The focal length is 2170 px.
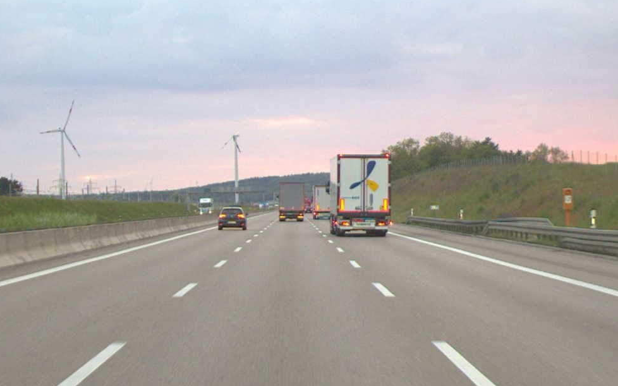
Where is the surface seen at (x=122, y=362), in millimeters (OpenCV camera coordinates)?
(-1727, 1554, 20004)

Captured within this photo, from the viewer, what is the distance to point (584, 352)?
70.2 feet

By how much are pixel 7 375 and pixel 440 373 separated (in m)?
3.77

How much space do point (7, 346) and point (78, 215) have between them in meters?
48.1

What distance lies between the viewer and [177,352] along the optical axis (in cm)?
2118

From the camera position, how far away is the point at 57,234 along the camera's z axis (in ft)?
191

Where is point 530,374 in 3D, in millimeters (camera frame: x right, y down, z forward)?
(1904, 1550, 18594)

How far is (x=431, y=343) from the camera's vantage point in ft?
75.2

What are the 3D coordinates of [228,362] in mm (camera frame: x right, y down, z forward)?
(-742, 1556, 19930)

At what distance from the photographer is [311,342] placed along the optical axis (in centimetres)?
2311

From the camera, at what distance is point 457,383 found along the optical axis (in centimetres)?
1777

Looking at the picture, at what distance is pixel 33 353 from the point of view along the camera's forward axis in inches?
823

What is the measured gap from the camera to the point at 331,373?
18.6 meters

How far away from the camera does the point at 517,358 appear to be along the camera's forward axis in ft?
67.5
